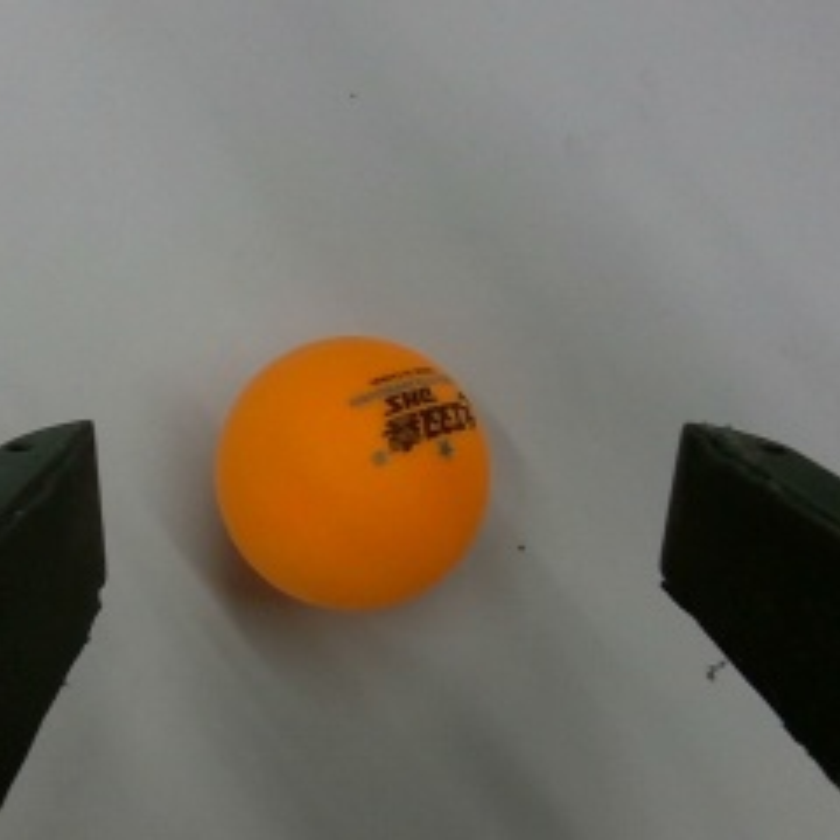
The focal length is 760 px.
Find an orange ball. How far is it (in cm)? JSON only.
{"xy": [351, 470], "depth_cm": 9.5}
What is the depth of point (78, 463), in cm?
8.7
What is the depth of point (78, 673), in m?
0.123
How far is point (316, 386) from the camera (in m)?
0.101
